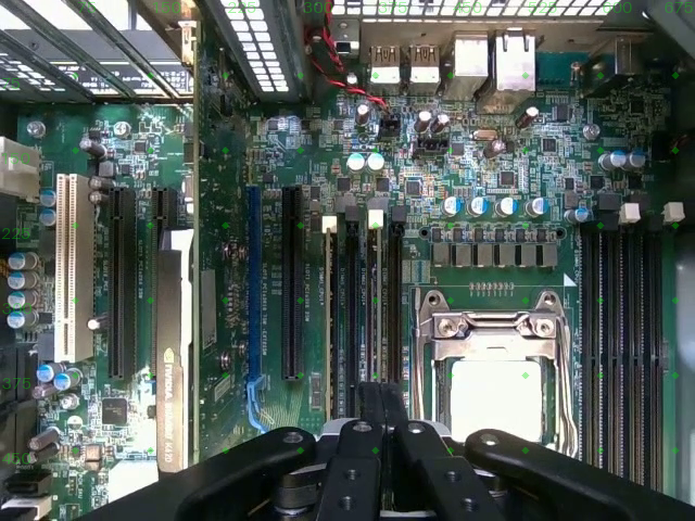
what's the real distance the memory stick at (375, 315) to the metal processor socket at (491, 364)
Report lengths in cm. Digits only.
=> 5.9
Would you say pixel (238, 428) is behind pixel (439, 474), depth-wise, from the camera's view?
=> yes
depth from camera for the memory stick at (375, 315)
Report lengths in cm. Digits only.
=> 20.2
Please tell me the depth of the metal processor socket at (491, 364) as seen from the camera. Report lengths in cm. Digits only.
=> 20.0
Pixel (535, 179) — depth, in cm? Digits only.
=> 20.7
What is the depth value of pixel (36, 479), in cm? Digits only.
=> 20.0
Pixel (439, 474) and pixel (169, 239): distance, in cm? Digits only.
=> 10.8
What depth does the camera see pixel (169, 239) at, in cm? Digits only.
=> 14.2
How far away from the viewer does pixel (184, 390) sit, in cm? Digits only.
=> 13.6
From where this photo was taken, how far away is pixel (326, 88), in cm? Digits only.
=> 20.7
